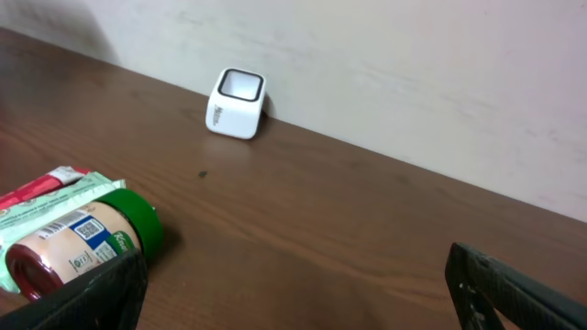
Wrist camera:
From the lens, the jar at pixel (113,225) is about 22.1 centimetres away.
To be in line with the jar at pixel (113,225), the fingertips should slide 13.4 centimetres left.
